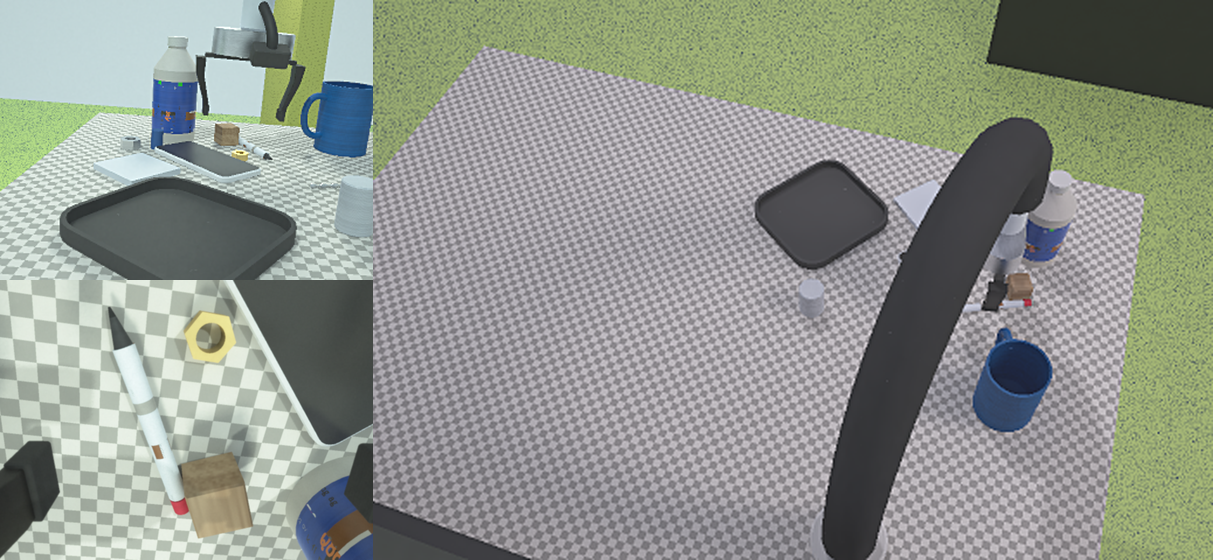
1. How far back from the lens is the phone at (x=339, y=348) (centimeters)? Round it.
13 centimeters
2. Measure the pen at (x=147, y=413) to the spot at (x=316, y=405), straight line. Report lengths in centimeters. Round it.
8 centimeters
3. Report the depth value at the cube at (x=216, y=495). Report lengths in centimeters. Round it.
13 centimeters
